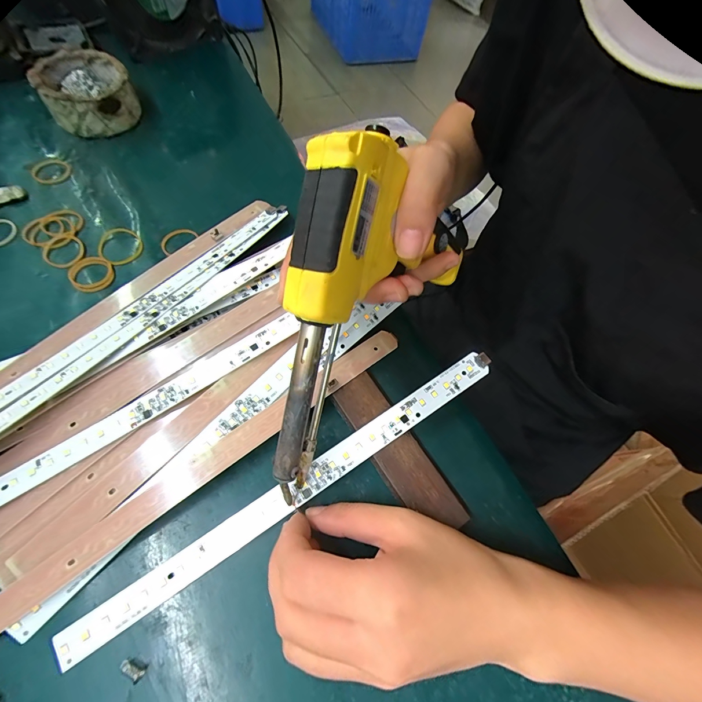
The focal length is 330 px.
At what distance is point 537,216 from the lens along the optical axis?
0.233 m

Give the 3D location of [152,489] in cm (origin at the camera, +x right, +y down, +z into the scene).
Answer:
(-11.4, 7.9, 19.0)

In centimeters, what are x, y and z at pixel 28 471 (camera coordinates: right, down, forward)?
(-18.9, 7.0, 19.4)

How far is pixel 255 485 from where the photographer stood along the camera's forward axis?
21.0cm

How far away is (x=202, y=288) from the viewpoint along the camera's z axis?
9.91 inches

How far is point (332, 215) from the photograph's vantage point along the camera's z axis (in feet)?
0.455

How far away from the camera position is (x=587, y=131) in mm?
188

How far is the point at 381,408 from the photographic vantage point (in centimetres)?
22.1

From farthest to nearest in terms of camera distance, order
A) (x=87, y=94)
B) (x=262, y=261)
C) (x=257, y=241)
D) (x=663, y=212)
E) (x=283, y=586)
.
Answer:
1. (x=87, y=94)
2. (x=257, y=241)
3. (x=262, y=261)
4. (x=663, y=212)
5. (x=283, y=586)

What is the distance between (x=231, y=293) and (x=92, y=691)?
0.228 metres

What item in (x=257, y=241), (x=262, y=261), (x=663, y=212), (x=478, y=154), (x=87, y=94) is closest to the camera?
(x=663, y=212)

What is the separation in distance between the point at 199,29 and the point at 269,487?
0.556m

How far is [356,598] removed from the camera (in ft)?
0.440

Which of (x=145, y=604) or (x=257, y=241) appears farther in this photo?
(x=257, y=241)

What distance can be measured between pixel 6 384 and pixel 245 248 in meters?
0.182

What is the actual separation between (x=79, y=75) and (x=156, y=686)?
512 mm

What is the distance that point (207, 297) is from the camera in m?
0.242

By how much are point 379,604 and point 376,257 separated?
0.499ft

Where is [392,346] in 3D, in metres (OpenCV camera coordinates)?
(0.030, -0.003, 0.240)

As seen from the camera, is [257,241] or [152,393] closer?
[152,393]

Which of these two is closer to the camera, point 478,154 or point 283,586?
point 283,586

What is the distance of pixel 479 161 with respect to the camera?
1.040 ft

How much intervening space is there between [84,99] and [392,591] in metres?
0.479
